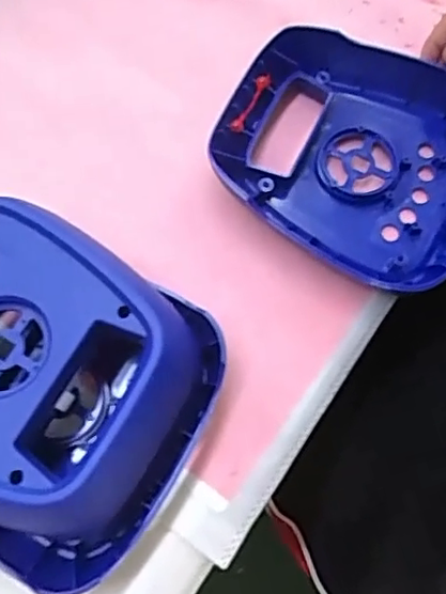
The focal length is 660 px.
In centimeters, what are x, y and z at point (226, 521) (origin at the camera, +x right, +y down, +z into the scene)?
(0.2, 12.9, 39.5)

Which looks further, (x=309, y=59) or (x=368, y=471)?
(x=368, y=471)

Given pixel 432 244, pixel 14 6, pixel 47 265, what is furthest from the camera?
pixel 14 6

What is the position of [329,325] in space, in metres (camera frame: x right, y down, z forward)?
(0.069, 0.018, 0.425)

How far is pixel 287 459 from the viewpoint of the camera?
1.329 feet

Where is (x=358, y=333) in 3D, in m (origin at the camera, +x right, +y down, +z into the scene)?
(0.087, 0.023, 0.425)

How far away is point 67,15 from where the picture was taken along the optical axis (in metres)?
0.495

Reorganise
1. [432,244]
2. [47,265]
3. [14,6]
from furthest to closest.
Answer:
[14,6] → [432,244] → [47,265]

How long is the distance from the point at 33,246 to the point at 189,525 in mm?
184

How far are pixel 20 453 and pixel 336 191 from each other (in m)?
0.256

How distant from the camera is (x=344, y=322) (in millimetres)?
425

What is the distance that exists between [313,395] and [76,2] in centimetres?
34.6

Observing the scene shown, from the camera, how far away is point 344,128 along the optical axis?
1.496 ft

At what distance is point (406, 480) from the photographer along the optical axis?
1.650 ft

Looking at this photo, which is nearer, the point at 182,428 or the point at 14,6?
the point at 182,428

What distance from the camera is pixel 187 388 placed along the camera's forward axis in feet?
1.267

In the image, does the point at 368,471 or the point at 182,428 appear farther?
the point at 368,471

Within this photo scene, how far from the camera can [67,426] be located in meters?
0.400

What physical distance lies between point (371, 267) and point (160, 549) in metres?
0.216

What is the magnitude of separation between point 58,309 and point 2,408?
0.058 m

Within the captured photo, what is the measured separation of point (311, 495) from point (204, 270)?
19.6cm

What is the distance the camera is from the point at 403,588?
0.516m

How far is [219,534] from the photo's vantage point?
0.393m
